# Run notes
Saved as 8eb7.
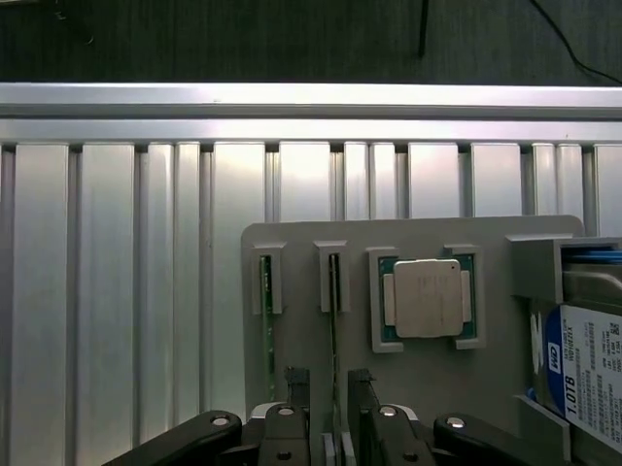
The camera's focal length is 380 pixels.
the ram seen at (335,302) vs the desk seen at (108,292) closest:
The ram.
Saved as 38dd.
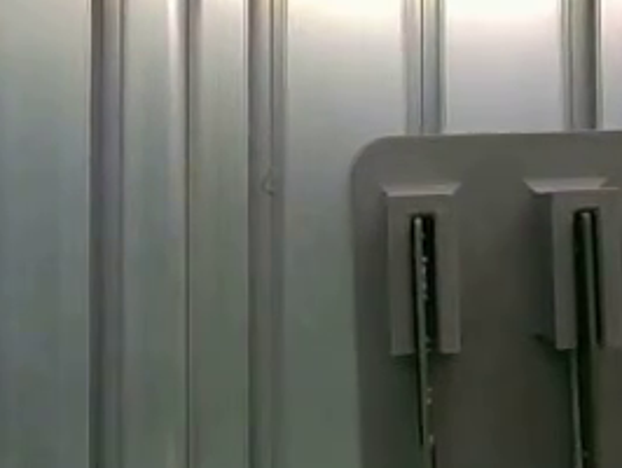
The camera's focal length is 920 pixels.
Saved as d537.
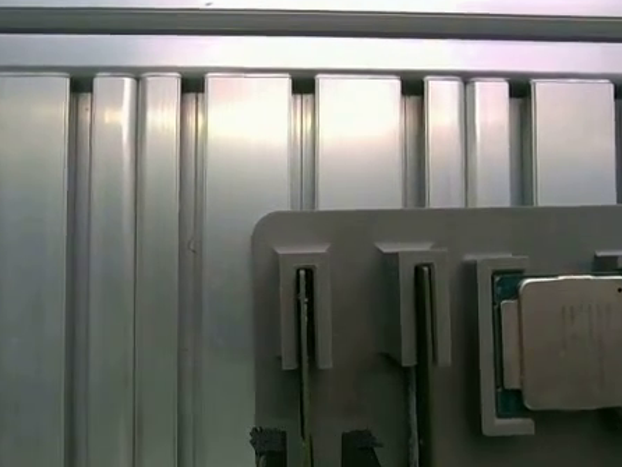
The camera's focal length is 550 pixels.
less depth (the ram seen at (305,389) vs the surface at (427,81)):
The ram seen at (305,389).
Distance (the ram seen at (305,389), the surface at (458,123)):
11.0 centimetres.
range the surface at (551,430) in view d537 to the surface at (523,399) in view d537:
2.3 centimetres.
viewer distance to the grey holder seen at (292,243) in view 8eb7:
22.5 centimetres.
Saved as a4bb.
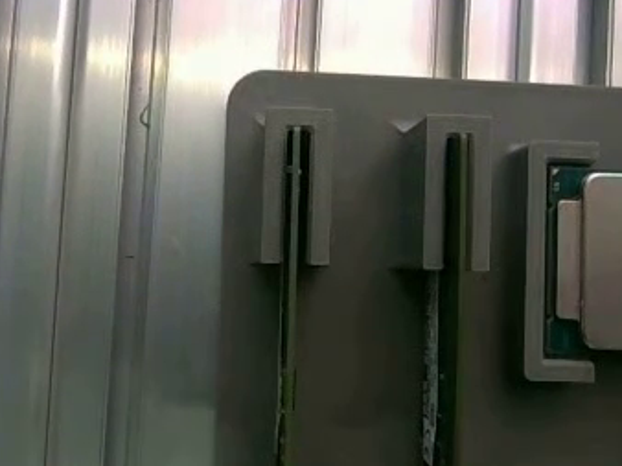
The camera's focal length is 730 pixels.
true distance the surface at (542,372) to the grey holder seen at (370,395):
4.1 centimetres.
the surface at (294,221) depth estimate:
16.1 centimetres.
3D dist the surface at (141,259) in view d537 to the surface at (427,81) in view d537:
12.1 centimetres.
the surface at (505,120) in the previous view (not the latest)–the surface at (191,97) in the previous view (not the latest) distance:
11.5 centimetres.
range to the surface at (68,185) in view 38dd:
23.9 centimetres.
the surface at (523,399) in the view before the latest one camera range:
17.8 centimetres.
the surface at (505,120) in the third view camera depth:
20.4 centimetres.
